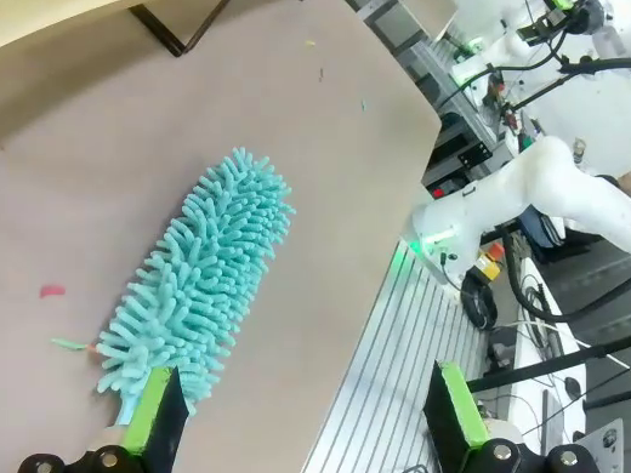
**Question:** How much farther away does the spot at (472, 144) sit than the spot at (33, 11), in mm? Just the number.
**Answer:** 1816

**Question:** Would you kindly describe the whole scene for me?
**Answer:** A teal duster with many soft, finger-like strands lies on a brownish table, with a few small scraps scattered around it. The two gripper fingers, with bright green pads, show at the bottom of the view. On the right is a cluttered workspace with a white robot arm, black cables and other equipment.

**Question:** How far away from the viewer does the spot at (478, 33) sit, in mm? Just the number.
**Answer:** 3032

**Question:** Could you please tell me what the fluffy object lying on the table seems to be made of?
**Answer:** Soft microfibre or chenille fabric

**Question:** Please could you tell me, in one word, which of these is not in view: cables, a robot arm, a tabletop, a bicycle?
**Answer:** Bicycle

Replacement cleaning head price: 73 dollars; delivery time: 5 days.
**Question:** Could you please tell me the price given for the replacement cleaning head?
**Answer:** 73 dollars

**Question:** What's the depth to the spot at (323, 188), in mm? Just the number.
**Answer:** 620

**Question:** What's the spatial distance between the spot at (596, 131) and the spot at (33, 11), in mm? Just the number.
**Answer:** 3830

